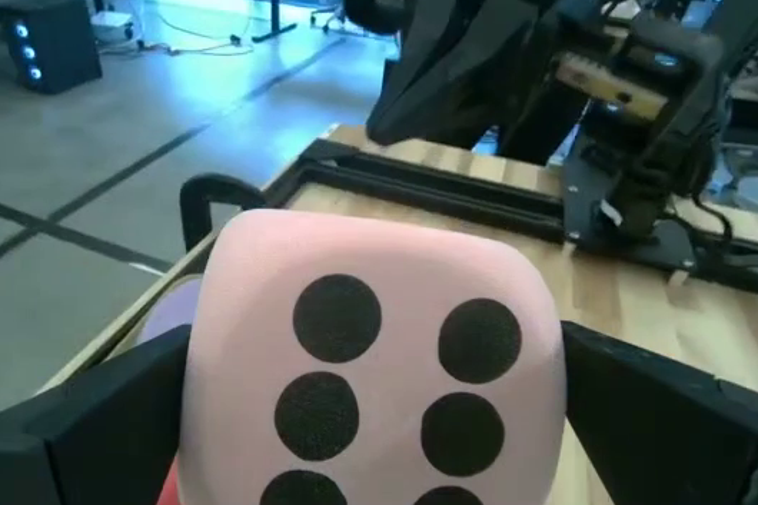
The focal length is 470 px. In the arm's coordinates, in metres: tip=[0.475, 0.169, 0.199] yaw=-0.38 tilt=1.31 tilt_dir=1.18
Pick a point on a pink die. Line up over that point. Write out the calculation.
Pink die: at (373, 398)
Where the gripper would land: (380, 341)
Gap right in the image ≈ -0.003 m
Gap up in the image ≈ -0.022 m
Image right, in the arm's axes = (cos(yaw), sin(yaw)) = (cos(-0.38), sin(-0.38)) = (0.929, -0.371)
Image up, in the arm's axes = (-sin(yaw), cos(yaw)) = (0.371, 0.929)
Move = gap right × image right + gap up × image up = -0.003 × (0.929, -0.371) + (-0.022) × (0.371, 0.929) = (-0.011, -0.019) m
New position = tip + move = (0.475, 0.169) + (-0.011, -0.019) = (0.464, 0.150) m
Distance to move = √((-0.011)² + (-0.019)²) = 0.022 m
Lined up to begin with (within 0.02 m)? 0.022 ≥ 0.02, so no
